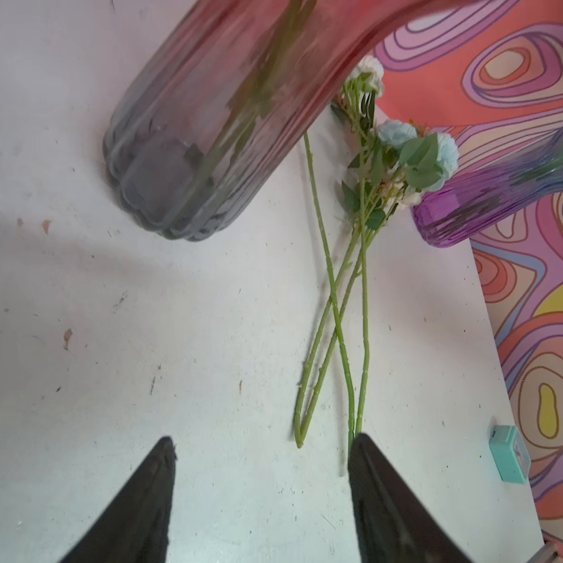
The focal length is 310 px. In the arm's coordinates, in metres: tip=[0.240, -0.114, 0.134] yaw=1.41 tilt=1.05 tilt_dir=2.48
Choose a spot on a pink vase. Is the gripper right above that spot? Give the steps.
Pink vase: at (249, 67)
Going straight down, the gripper lands at: (119, 440)
Offset right in the image ≈ -0.011 m, after correcting for the viewing angle (in raw pixels, the point is right of the landing spot)
Offset up in the image ≈ 0.141 m
Image right, in the arm's axes = (cos(yaw), sin(yaw)) = (cos(1.41), sin(1.41)) = (0.160, 0.987)
Image up, in the arm's axes = (-sin(yaw), cos(yaw)) = (-0.987, 0.160)
Move = offset right · image right + offset up · image up = -0.011 · (0.160, 0.987) + 0.141 · (-0.987, 0.160) = (-0.141, 0.012) m
New position = tip + move = (0.240, -0.114) + (-0.141, 0.012) = (0.099, -0.102) m
Distance to move = √((-0.141)² + 0.012²) = 0.142 m
Lined up (within 0.02 m)? 0.142 ≥ 0.02, so no
